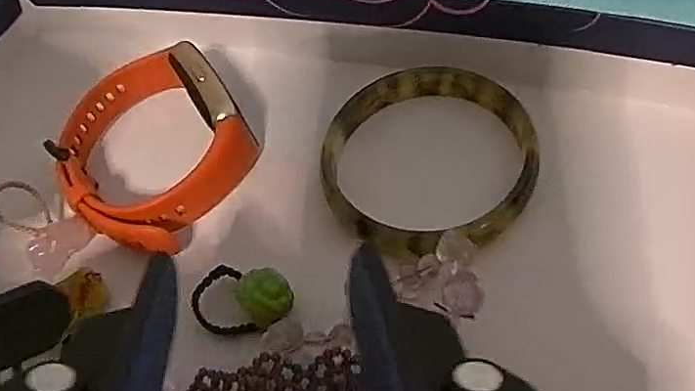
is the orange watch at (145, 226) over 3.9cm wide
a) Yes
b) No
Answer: a
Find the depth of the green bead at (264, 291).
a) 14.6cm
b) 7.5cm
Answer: a
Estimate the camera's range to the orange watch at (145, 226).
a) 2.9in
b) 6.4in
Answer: b
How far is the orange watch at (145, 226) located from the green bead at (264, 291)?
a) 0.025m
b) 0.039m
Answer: b
